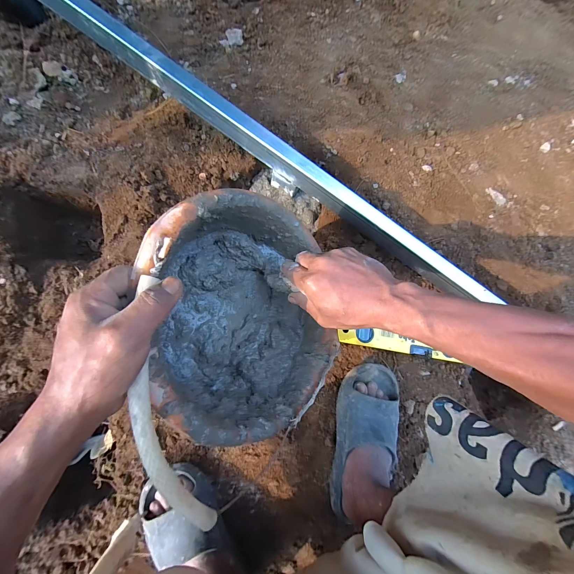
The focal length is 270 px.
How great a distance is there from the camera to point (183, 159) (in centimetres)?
54.0

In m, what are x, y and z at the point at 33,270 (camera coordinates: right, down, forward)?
(-0.481, -0.032, 0.503)

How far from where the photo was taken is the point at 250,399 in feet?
1.162

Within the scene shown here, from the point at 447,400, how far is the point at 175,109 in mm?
698

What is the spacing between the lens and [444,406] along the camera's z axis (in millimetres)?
305

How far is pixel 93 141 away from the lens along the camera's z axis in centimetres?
52.2

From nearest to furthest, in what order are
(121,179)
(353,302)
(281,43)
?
(353,302) < (121,179) < (281,43)

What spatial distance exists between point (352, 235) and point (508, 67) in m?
0.594

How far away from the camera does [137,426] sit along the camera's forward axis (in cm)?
21.9

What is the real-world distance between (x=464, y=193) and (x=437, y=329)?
0.493 meters

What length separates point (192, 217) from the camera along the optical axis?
281 mm

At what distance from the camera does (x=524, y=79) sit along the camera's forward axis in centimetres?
64.2

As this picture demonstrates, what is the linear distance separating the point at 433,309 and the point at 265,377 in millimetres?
233

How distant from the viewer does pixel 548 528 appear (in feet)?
0.616

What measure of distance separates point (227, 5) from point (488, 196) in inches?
28.32

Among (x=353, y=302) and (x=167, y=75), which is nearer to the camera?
(x=353, y=302)

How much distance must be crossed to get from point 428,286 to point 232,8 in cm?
74.2

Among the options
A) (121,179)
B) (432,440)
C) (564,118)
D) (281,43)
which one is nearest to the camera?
(432,440)

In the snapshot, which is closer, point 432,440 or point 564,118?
point 432,440

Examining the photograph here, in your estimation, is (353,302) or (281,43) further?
(281,43)

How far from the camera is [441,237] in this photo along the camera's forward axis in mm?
576

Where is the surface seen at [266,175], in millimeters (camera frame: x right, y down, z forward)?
(-47, -253, 603)

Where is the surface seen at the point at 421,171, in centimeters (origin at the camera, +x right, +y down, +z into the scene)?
(30.0, -25.6, 59.1)
